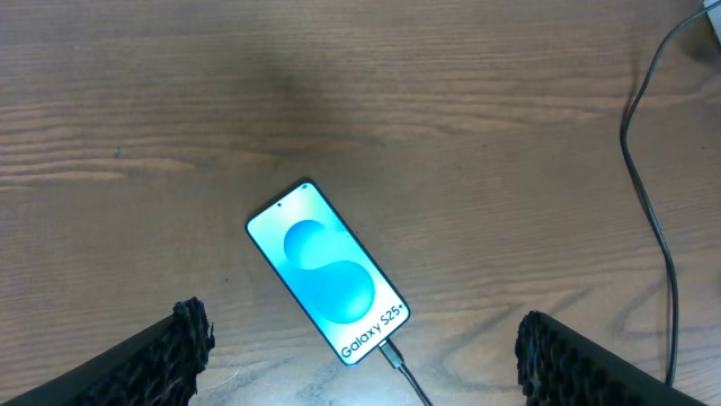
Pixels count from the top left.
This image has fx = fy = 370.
Edge to edge, the phone spans 74 millimeters.
The true length of the phone, not its pixel size, is 159 millimeters.
From the look of it, the phone is 319 millimeters from the camera.
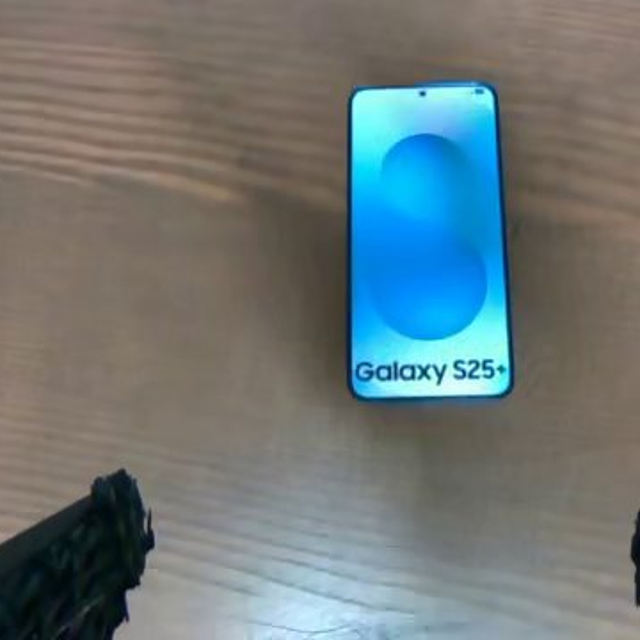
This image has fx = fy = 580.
From the look of it, the phone is 270 millimeters from the camera.
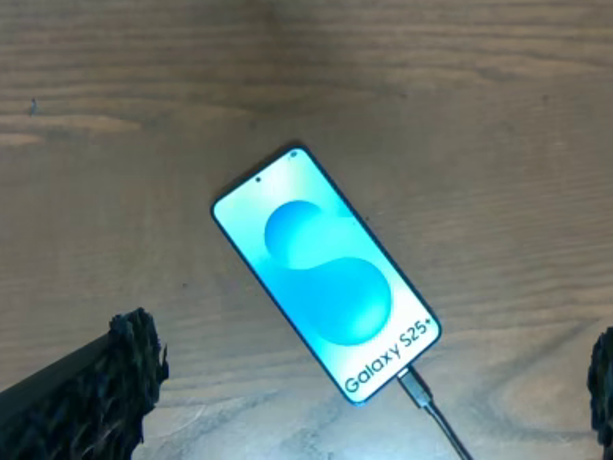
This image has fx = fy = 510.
From the look of it, the phone seen at (360,315) is 319 millimeters from the camera.
